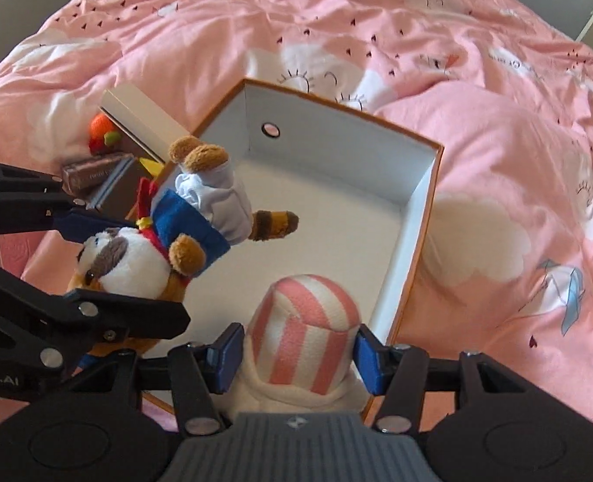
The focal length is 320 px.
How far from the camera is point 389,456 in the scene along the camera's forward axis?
45mm

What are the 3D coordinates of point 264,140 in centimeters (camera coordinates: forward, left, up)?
(35.0, 3.6, 11.1)

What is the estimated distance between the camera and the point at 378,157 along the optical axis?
316mm

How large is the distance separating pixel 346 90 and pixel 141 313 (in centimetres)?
42.6

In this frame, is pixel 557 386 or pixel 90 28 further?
pixel 90 28

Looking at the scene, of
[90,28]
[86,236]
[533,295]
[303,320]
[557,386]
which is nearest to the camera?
[303,320]

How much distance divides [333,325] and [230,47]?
0.472 m

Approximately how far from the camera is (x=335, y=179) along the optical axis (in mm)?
370

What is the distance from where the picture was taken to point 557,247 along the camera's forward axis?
0.332m

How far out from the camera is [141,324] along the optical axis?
0.411 feet

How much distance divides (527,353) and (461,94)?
369 mm

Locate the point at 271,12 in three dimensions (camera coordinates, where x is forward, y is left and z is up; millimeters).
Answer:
(534, 50, 455)

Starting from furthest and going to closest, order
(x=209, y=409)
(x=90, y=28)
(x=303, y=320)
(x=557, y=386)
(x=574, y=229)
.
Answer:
(x=90, y=28) > (x=574, y=229) > (x=557, y=386) > (x=303, y=320) > (x=209, y=409)

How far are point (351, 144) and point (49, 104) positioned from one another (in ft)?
1.416

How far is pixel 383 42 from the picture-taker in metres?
0.527

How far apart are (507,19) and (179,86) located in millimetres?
1032

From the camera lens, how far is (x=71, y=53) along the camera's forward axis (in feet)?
1.408

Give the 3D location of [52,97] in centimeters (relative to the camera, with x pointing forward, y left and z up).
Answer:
(35.3, 36.7, 22.1)

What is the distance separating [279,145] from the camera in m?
0.350

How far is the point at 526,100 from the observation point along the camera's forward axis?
0.548 m

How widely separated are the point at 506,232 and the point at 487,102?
23.9 cm

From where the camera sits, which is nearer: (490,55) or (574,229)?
(574,229)

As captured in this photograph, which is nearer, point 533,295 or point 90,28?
point 533,295
